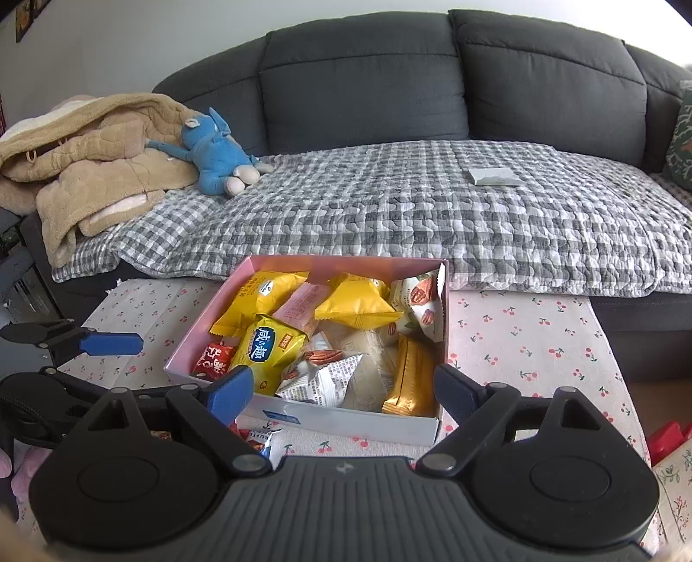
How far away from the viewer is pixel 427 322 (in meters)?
0.283

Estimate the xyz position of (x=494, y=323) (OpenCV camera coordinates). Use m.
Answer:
(0.162, 0.032, 0.317)

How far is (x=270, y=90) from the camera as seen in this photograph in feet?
2.580

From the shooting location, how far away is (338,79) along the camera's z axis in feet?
2.371

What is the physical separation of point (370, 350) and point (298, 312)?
8.3cm

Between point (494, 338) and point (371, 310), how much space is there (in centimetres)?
13.7

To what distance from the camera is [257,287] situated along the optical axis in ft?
1.134

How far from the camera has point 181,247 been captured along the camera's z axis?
0.516 meters

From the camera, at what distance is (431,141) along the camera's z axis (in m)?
0.702

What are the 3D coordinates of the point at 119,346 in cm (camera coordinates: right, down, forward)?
(-18.2, 4.3, 21.4)

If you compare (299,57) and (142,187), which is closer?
(142,187)

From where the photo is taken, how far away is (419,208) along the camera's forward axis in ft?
1.312

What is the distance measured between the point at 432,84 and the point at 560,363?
29.25 inches

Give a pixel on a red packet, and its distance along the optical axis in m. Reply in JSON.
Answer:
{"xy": [212, 357], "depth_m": 0.288}

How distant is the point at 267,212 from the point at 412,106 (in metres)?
0.502

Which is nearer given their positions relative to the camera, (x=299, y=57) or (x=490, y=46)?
(x=490, y=46)

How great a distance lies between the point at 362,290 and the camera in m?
0.285

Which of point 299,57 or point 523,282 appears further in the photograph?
point 299,57
